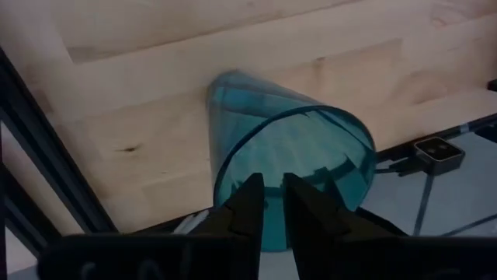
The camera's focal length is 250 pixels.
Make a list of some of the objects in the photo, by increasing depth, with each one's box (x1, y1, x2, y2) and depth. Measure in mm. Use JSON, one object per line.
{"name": "black metal rail", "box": [0, 48, 117, 233], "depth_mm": 208}
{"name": "black metal rail", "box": [0, 164, 61, 257], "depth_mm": 250}
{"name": "small black camera", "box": [414, 138, 465, 176], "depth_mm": 329}

